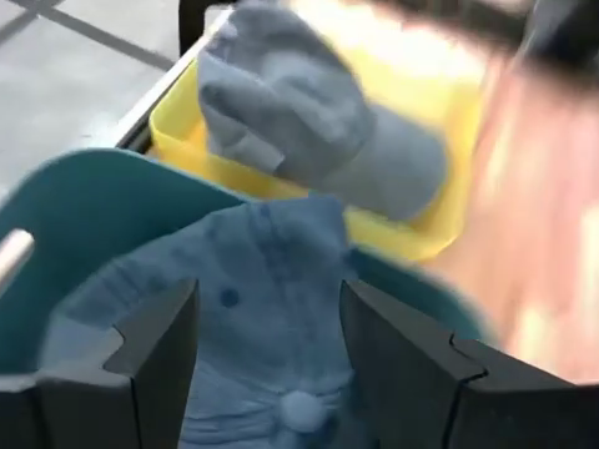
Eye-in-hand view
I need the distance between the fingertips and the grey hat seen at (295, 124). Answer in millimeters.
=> 223
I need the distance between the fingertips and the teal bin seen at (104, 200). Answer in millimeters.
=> 178
